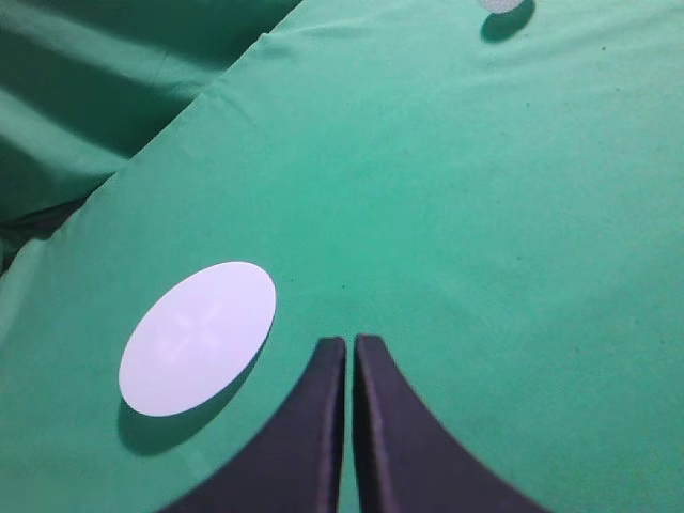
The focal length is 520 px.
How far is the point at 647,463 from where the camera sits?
0.575 ft

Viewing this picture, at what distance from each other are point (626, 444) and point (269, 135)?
1.286 ft

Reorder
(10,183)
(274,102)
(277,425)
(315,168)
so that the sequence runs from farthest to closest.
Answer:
(10,183)
(274,102)
(315,168)
(277,425)

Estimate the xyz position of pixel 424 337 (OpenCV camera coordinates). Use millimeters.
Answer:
(40, 48, 256)

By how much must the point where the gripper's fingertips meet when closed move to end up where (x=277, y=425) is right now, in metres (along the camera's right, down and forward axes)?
(-0.012, -0.003, -0.040)

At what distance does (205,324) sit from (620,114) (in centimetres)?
27.6

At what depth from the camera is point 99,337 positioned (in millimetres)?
434

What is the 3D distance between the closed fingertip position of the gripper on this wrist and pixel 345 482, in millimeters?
140

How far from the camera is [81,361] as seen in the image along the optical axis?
0.425 meters

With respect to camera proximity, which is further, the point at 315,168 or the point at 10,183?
the point at 10,183

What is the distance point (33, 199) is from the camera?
26.04 inches

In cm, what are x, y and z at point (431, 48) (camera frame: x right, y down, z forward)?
(7.2, -15.3, 42.7)

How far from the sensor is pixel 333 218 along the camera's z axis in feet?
1.174

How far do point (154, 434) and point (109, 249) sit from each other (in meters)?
0.269

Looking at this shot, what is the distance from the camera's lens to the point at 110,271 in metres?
0.503

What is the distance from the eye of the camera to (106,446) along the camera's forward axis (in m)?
0.341

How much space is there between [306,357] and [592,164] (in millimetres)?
180

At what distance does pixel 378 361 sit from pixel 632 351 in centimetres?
14.2

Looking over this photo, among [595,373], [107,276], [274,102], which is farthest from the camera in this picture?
[274,102]

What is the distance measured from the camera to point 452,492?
2.52 inches

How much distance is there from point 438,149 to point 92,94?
507 mm

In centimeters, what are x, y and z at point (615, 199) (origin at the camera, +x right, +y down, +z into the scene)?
(12.6, -1.8, 24.5)

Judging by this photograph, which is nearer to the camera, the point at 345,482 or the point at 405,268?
the point at 345,482

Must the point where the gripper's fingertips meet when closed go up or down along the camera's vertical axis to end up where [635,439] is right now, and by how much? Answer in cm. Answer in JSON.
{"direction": "down", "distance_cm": 3.7}

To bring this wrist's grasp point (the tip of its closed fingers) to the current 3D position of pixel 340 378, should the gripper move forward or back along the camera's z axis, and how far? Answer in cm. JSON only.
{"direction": "back", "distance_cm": 2.4}

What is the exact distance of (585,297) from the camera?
223 mm
